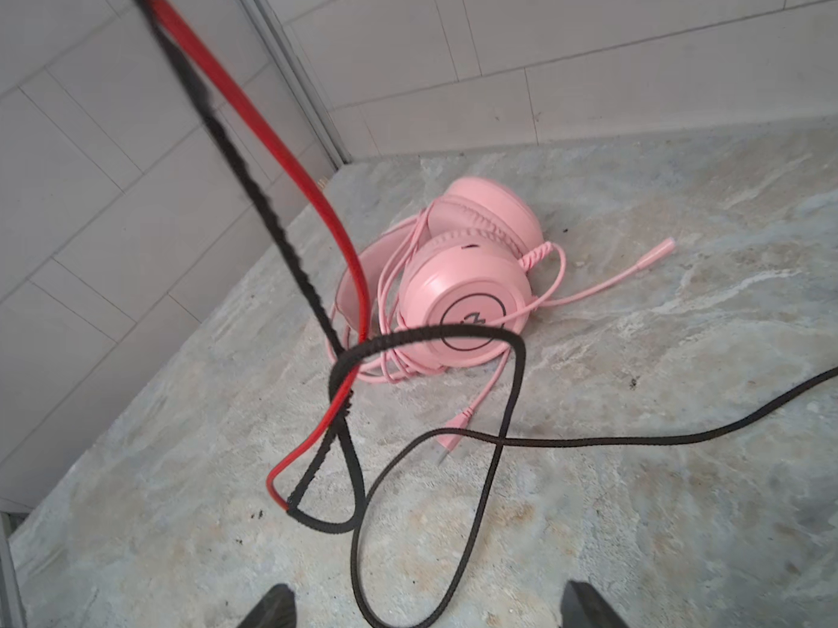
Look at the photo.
Q: distance left right from fingers to the pink headset?
A: Maybe 0.028 m right.
Q: With 0.1 m more along my pointing direction, would I still be short of the pink headset?
A: yes
Q: How far above or below the gripper's pointing line is the pink headset in the wrist camera image?
A: Around 0.031 m up, I think.
